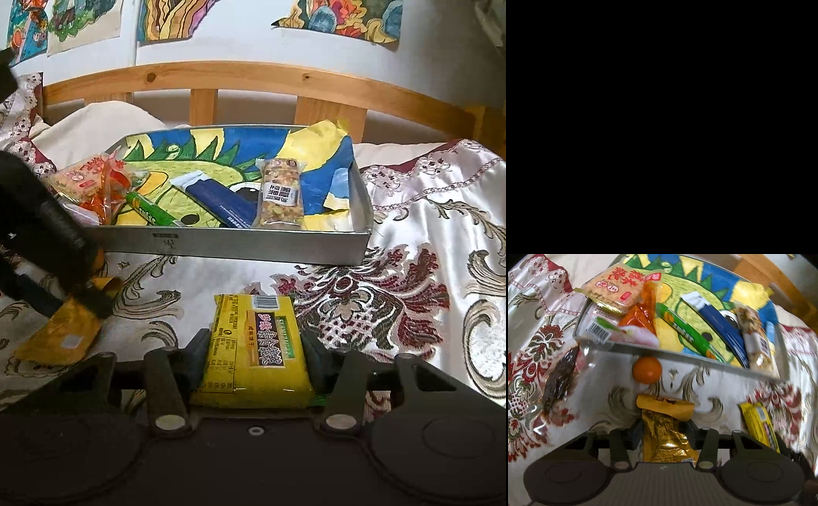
Prompt: Distance of the gold packet at (x=667, y=437) relative to pixel (x=635, y=375)?
A: 3.4 cm B: 7.9 cm C: 12.0 cm D: 5.2 cm
Response: B

Prompt: Tell me: pixel (x=624, y=498) or the gold packet at (x=667, y=437), which is nearer the camera?
A: pixel (x=624, y=498) B: the gold packet at (x=667, y=437)
Response: A

Prompt: Checking: how far is pixel (x=785, y=361) from my camera right now?
A: 11.7 cm B: 20.2 cm
Response: B

Prompt: Tell me the distance between pixel (x=785, y=361) and pixel (x=562, y=417).
A: 65.8 cm B: 11.4 cm C: 20.5 cm D: 36.7 cm
Response: D

Prompt: Tell me how far into the scene pixel (x=556, y=328) sits, measured from the camera.
A: 22.9 cm B: 15.8 cm
Response: B

Prompt: From where the camera is, is pixel (x=635, y=375) the more distant one compared to pixel (x=711, y=313)?
A: Yes B: No
Response: B

